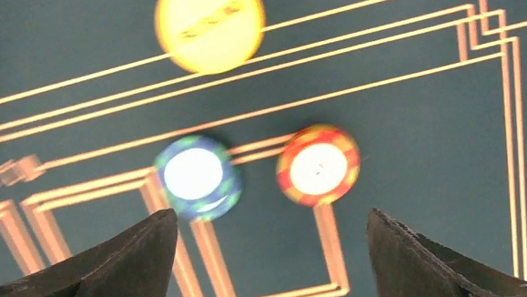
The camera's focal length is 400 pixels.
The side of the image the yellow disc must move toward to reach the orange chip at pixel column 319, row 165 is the right.
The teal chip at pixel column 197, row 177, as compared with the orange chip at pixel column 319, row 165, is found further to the left in the image.
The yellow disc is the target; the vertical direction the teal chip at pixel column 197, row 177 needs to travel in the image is up.
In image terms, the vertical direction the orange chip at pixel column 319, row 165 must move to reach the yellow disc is up.
